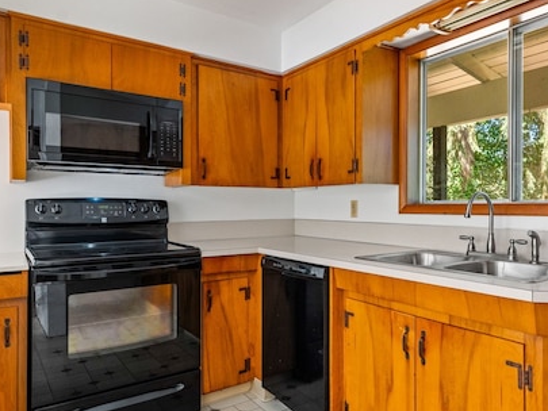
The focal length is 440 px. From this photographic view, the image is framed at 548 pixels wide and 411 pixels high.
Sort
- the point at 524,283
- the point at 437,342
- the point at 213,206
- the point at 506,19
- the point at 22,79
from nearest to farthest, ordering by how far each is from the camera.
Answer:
the point at 524,283 < the point at 437,342 < the point at 506,19 < the point at 22,79 < the point at 213,206

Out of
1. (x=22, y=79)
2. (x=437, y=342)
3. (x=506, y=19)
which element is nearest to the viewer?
(x=437, y=342)

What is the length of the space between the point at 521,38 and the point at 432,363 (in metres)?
1.61

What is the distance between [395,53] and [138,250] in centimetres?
185

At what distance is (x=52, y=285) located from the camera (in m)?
2.11

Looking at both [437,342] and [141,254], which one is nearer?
[437,342]

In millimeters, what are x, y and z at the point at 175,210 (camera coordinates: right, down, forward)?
(-642, 32, 3034)

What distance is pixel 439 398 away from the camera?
158cm

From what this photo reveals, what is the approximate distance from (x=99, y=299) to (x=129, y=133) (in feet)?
3.07

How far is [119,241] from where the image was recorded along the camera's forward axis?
277cm

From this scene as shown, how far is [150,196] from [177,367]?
3.59 feet

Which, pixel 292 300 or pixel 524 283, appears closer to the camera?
pixel 524 283

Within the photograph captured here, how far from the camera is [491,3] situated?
186 cm

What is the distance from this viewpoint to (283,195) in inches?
137

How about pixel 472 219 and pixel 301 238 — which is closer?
pixel 472 219

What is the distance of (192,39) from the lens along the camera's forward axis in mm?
2829

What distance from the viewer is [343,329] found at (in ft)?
6.77

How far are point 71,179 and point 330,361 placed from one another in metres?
1.80

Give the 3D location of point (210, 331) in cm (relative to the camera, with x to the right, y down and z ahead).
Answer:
(-35, 72, 259)

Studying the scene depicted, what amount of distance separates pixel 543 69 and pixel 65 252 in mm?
2534

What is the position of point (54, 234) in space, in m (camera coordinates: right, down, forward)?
(-1.19, 0.16, 2.60)

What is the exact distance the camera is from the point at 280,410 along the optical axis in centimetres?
252

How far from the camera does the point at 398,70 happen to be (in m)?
2.60
